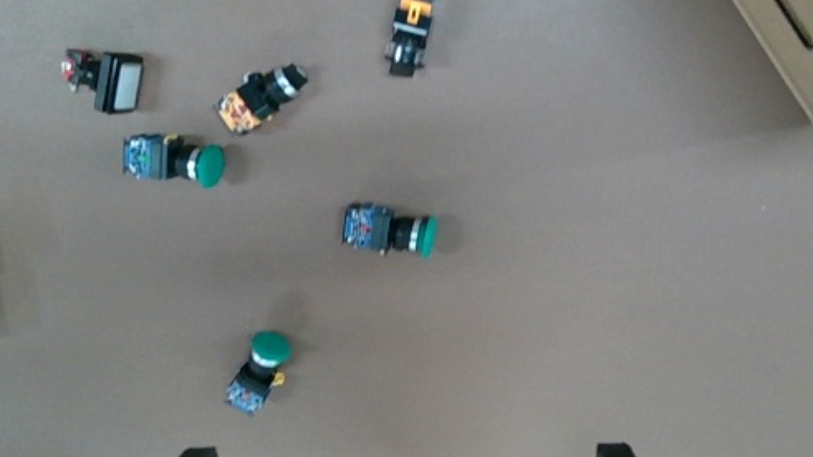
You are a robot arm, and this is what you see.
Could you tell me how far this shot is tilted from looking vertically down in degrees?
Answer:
18 deg.
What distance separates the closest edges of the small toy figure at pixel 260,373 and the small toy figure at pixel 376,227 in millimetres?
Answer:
120 mm.
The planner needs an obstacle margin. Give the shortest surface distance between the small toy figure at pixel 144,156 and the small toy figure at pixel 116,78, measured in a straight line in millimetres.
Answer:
21 mm.
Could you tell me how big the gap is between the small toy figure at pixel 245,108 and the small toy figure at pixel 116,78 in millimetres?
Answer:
73 mm.
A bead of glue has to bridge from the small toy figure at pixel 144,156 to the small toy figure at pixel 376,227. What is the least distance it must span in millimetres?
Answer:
114 mm.
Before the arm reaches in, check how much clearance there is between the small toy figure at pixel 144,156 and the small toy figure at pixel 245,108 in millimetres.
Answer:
24 mm.
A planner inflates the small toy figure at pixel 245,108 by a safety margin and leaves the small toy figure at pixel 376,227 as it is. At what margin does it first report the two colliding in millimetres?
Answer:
100 mm.
